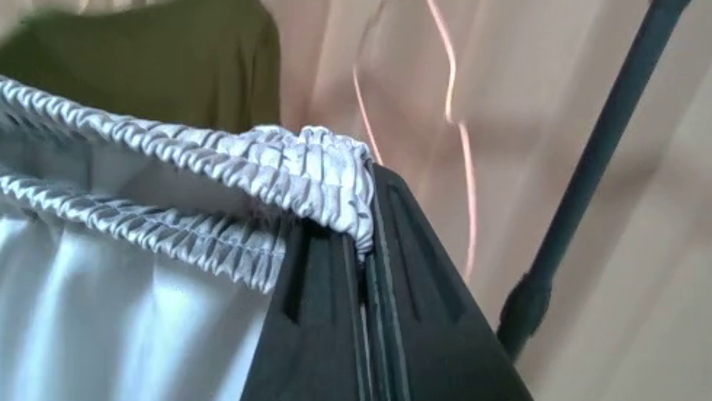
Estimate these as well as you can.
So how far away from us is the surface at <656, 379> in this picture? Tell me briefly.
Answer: Approximately 66.6 centimeters.
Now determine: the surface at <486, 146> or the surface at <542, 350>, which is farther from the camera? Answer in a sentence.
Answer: My answer is the surface at <542, 350>.
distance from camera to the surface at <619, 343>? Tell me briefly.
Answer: Somewhere near 65.1 centimeters.
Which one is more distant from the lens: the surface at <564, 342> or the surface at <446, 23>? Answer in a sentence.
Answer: The surface at <564, 342> is the farther one.
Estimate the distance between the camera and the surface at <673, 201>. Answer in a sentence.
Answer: I'd estimate 56.5 centimeters.
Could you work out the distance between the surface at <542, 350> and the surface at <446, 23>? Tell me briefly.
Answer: Around 46.3 centimeters.
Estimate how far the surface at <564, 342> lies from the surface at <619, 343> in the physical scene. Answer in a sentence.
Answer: I get 6.8 centimeters.
